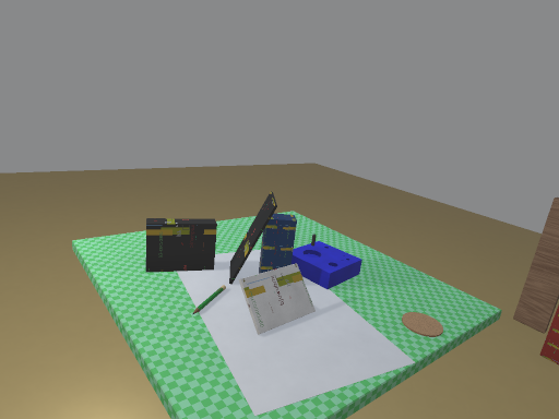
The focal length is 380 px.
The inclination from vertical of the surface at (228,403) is 90 degrees.
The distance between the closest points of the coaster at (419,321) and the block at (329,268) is 182 mm.
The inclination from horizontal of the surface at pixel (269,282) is 47 degrees.
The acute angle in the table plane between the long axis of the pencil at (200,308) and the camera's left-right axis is 69 degrees.
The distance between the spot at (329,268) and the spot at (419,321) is 243 mm.
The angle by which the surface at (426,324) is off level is 0 degrees.
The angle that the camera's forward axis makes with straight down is 73 degrees.
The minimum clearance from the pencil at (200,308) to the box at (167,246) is 97 mm.
